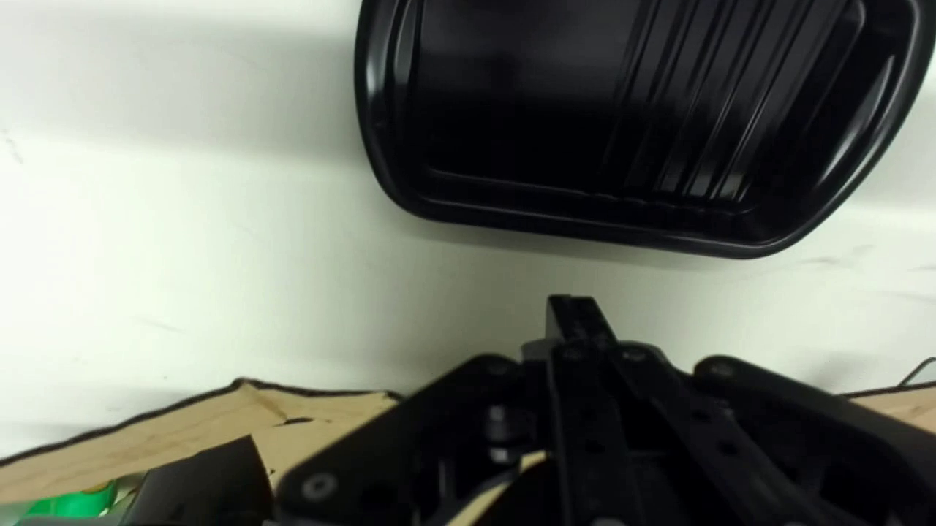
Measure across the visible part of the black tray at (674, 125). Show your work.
True span ≈ 25.3 cm
Edges: (362, 128), (897, 128)
Apparent span = 897 − 362 = 535 px
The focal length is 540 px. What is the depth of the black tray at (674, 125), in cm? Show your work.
Depth = focal length × true span / apparent span = 540 × 25.3 / 535 = 25.5 cm
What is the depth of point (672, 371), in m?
0.12
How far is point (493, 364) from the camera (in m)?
0.12
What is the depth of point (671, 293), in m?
0.35
